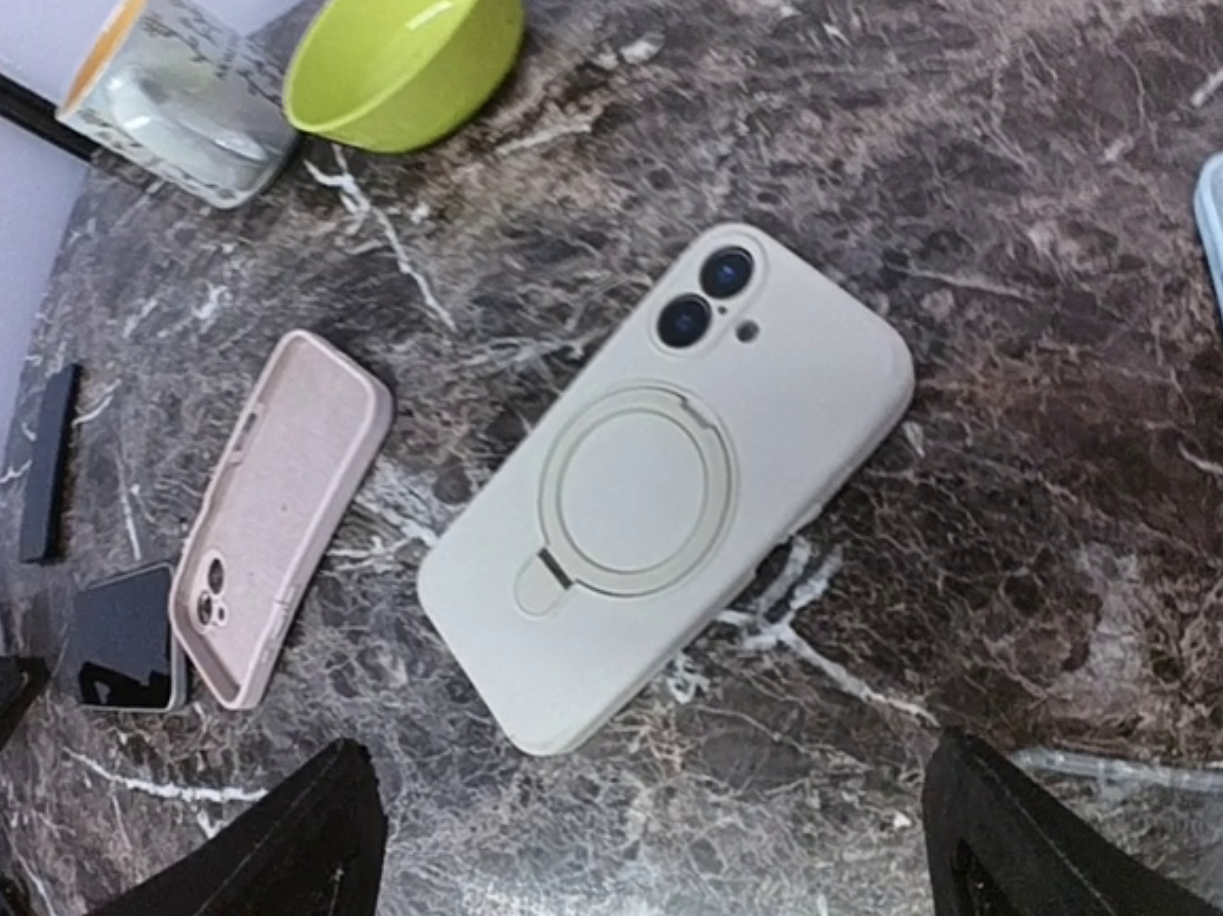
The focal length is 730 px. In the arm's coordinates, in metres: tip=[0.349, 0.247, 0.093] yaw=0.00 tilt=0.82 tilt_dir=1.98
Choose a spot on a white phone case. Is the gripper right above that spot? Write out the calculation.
White phone case: at (632, 516)
Going straight down, the gripper lands at: (790, 713)
Offset right in the picture ≈ -0.038 m
Offset up in the picture ≈ 0.052 m
Picture right, in the arm's axes = (cos(yaw), sin(yaw)) = (cos(0.00), sin(0.00)) = (1.000, 0.000)
Picture up, in the arm's axes = (-sin(yaw), cos(yaw)) = (0.000, 1.000)
Move = offset right · picture right + offset up · picture up = -0.038 · (1.000, 0.000) + 0.052 · (0.000, 1.000) = (-0.038, 0.052) m
Target = tip + move = (0.349, 0.247) + (-0.038, 0.052) = (0.311, 0.299) m
Distance to move = √((-0.038)² + 0.052²) = 0.064 m
Lined up (within 0.02 m)? 0.064 ≥ 0.02, so no
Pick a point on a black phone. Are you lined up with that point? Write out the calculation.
Black phone: at (128, 668)
Going straight down, the gripper lands at: (790, 713)
Offset right in the picture ≈ -0.338 m
Offset up in the picture ≈ -0.017 m, after correcting for the viewing angle (in raw pixels, the point is above the landing spot)
Picture right, in the arm's axes = (cos(yaw), sin(yaw)) = (cos(0.00), sin(0.00)) = (1.000, 0.000)
Picture up, in the arm's axes = (-sin(yaw), cos(yaw)) = (0.000, 1.000)
Move = offset right · picture right + offset up · picture up = -0.338 · (1.000, 0.000) + (-0.017) · (0.000, 1.000) = (-0.338, -0.017) m
Target = tip + move = (0.349, 0.247) + (-0.338, -0.017) = (0.011, 0.230) m
Distance to move = √((-0.338)² + (-0.017)²) = 0.338 m
Lined up (within 0.02 m)? 0.338 ≥ 0.02, so no
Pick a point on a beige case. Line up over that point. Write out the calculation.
Beige case: at (316, 416)
Going straight down, the gripper lands at: (790, 713)
Offset right in the picture ≈ -0.181 m
Offset up in the picture ≈ 0.100 m
Picture right, in the arm's axes = (cos(yaw), sin(yaw)) = (cos(0.00), sin(0.00)) = (1.000, 0.000)
Picture up, in the arm's axes = (-sin(yaw), cos(yaw)) = (0.000, 1.000)
Move = offset right · picture right + offset up · picture up = -0.181 · (1.000, 0.000) + 0.100 · (0.000, 1.000) = (-0.181, 0.100) m
Target = tip + move = (0.349, 0.247) + (-0.181, 0.100) = (0.168, 0.347) m
Distance to move = √((-0.181)² + 0.100²) = 0.207 m
Lined up already (within 0.02 m)? 0.207 ≥ 0.02, so no
